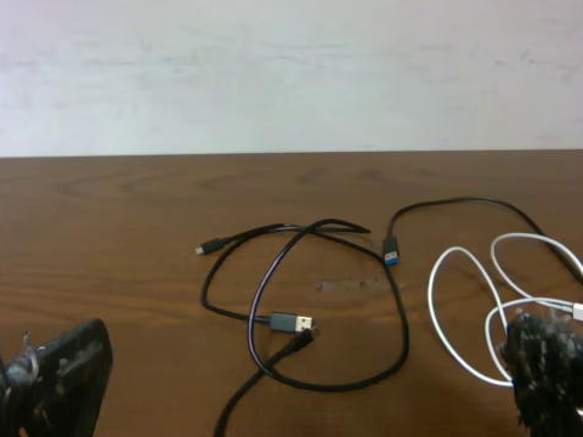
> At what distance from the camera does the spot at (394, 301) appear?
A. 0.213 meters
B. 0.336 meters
B. 0.336 meters
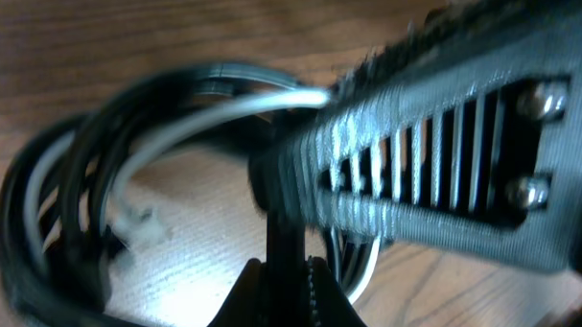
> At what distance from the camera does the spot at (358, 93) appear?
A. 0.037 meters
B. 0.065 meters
B. 0.065 meters
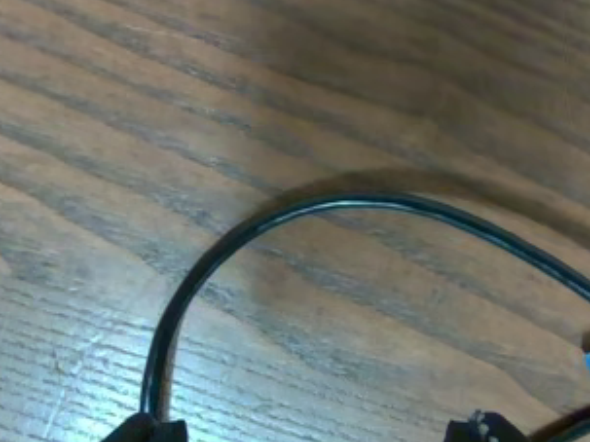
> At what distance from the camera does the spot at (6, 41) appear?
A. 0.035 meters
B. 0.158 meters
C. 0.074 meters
B. 0.158 meters
